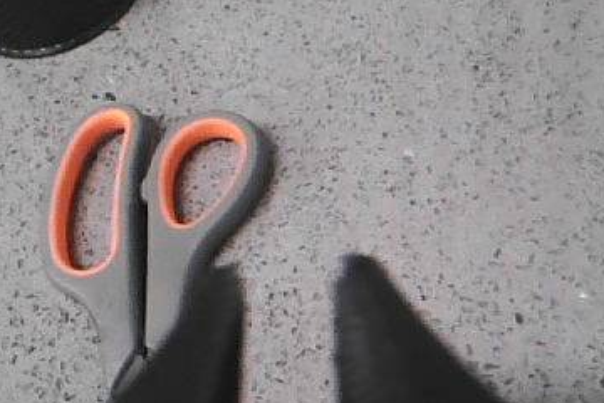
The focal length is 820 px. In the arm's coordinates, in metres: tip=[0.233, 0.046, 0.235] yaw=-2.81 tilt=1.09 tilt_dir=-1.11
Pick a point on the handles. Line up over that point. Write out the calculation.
Handles: pixel (146, 204)
Going straight down, the gripper lands: below the image
Error right in the image: about -0.077 m
Error up in the image: about 0.104 m
Image right, in the arm's axes = (cos(yaw), sin(yaw)) = (cos(-2.81), sin(-2.81)) = (-0.946, -0.326)
Image up, in the arm's axes = (-sin(yaw), cos(yaw)) = (0.326, -0.946)
Move = error right * image right + error up * image up = -0.077 * (-0.946, -0.326) + 0.104 * (0.326, -0.946) = (0.107, -0.073) m
New position = tip + move = (0.233, 0.046) + (0.107, -0.073) = (0.340, -0.027) m
Distance to move = sqrt(0.107^2 + (-0.073)^2) = 0.130 m
Lined up before the move (within 0.02 m)? 0.130 >= 0.02, so no
